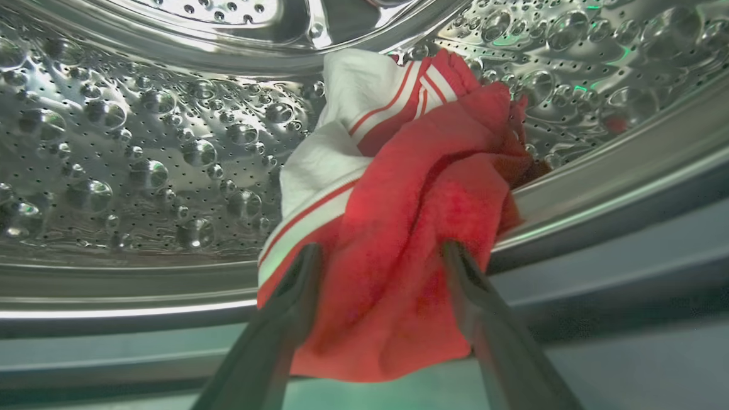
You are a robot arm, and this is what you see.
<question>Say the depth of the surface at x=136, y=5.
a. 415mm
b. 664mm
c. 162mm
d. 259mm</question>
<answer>d.</answer>
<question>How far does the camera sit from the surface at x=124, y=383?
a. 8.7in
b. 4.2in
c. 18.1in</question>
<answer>b.</answer>
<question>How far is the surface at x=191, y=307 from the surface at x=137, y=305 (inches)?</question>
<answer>0.8in</answer>
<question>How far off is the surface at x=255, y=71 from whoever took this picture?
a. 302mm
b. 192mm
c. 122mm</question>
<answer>a.</answer>
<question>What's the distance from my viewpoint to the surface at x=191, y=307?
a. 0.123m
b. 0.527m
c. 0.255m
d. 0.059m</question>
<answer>a.</answer>
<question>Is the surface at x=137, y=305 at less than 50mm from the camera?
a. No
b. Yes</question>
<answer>a.</answer>
